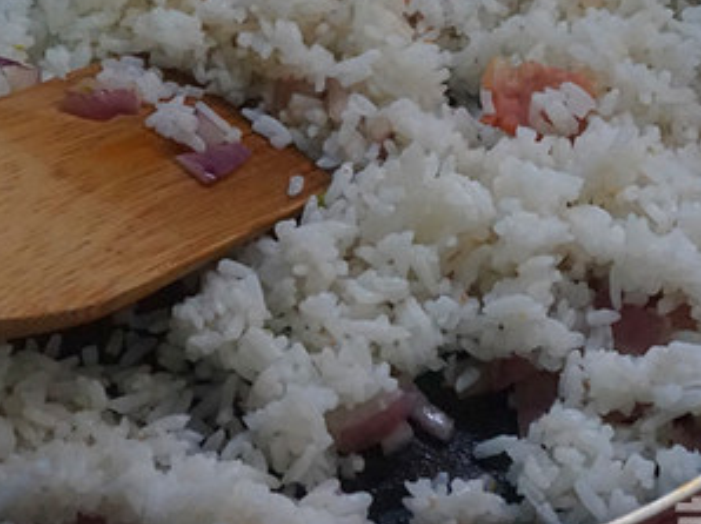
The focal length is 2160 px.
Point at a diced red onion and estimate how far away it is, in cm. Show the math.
Position in the image: (370, 421)
Edge pixels: (332, 440), (417, 398)
Size in the image = √((417 − 332)² + (440 − 398)²) = 95 px
Actual size ≈ 1.9 cm
Depth = focal length × actual size ÷ size in the image = 2160 × 1.9 ÷ 95 = 43.2 cm
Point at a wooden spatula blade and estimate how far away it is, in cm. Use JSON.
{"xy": [34, 222], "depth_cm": 44.0}
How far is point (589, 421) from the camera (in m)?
0.427
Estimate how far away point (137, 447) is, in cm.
42.1
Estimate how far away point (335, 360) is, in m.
0.437
